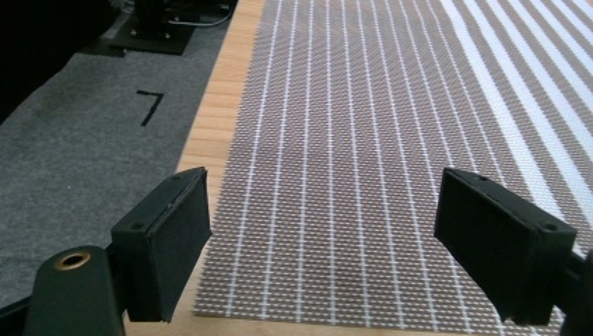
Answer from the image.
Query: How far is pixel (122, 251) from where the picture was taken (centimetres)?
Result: Close to 6.4cm.
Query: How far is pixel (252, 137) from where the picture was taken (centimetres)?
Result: Pixel (252, 137) sits about 15.9cm away.
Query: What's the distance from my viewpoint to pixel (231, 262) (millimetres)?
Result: Close to 121mm.
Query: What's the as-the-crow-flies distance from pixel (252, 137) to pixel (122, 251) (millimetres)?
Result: That's roughly 102mm.
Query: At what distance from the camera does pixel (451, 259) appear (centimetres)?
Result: The depth is 12.9cm.
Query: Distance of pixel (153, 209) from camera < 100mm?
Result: Yes
